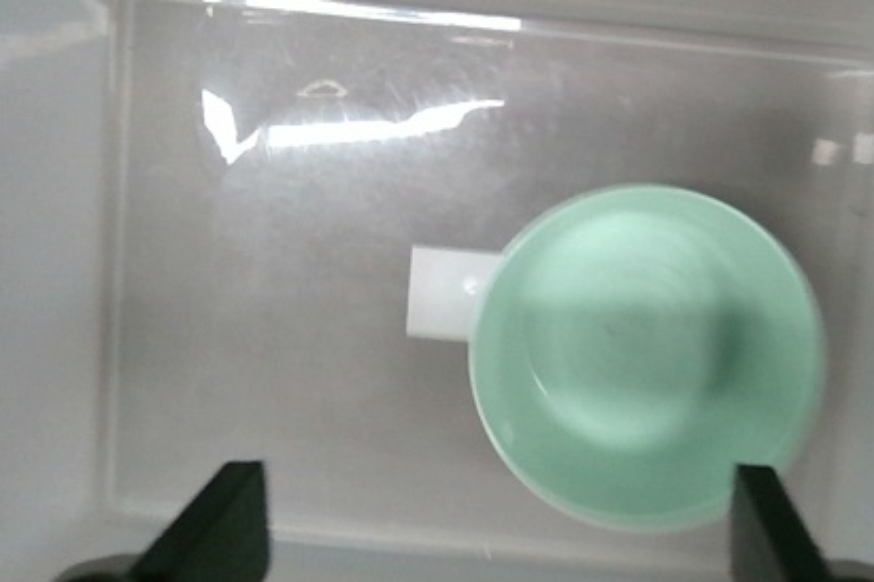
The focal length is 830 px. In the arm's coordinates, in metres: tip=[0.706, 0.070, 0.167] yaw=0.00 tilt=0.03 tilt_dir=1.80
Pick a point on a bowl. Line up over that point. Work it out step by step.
Bowl: pixel (647, 349)
Spot straight below the gripper: (529, 340)
Error right in the picture ≈ 0.047 m
Error up in the picture ≈ -0.006 m
Picture right, in the arm's axes = (cos(yaw), sin(yaw)) = (cos(0.00), sin(0.00)) = (1.000, 0.000)
Picture up, in the arm's axes = (-sin(yaw), cos(yaw)) = (0.000, 1.000)
Move = error right · picture right + error up · picture up = 0.047 · (1.000, 0.000) + (-0.006) · (0.000, 1.000) = (0.047, -0.006) m
Goal = tip + move = (0.706, 0.070) + (0.047, -0.006) = (0.753, 0.064) m
Distance to move = √(0.047² + (-0.006)²) = 0.047 m
Already lined up (within 0.02 m)? 0.047 ≥ 0.02, so no
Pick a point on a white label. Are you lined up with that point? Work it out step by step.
White label: pixel (437, 294)
Spot straight below the gripper: (529, 340)
Error right in the picture ≈ -0.036 m
Error up in the picture ≈ 0.019 m
Picture right, in the arm's axes = (cos(yaw), sin(yaw)) = (cos(0.00), sin(0.00)) = (1.000, 0.000)
Picture up, in the arm's axes = (-sin(yaw), cos(yaw)) = (0.000, 1.000)
Move = error right · picture right + error up · picture up = -0.036 · (1.000, 0.000) + 0.019 · (0.000, 1.000) = (-0.036, 0.019) m
Goal = tip + move = (0.706, 0.070) + (-0.036, 0.019) = (0.670, 0.089) m
Distance to move = √((-0.036)² + 0.019²) = 0.041 m
Lined up (within 0.02 m)? 0.041 ≥ 0.02, so no
